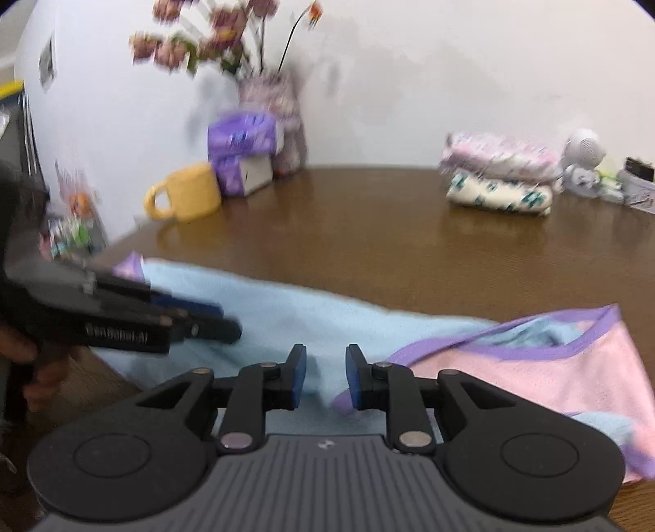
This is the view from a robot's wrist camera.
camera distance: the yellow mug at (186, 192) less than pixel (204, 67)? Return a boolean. true
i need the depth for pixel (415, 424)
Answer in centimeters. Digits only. 6.1
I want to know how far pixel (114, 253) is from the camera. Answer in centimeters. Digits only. 42.8
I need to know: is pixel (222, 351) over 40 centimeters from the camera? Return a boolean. false
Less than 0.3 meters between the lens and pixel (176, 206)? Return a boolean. false
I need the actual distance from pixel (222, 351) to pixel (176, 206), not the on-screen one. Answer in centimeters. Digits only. 38.4
